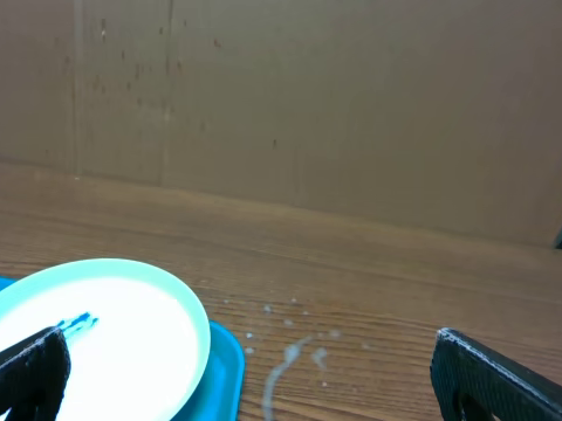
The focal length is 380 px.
the spot at (129,358) vs the spot at (317,208) closest ... spot at (129,358)
depth to the spot at (362,267) (mm) ... 501
the spot at (485,22) distance from lens (mm) ... 504
camera-to-spot at (379,96) distance (mm) ... 554
3D distance between the spot at (362,267) and the spot at (499,38) (mm) ... 346
the spot at (84,109) z distance from camera (mm) ... 574
the spot at (499,38) depth value (mm) ... 513
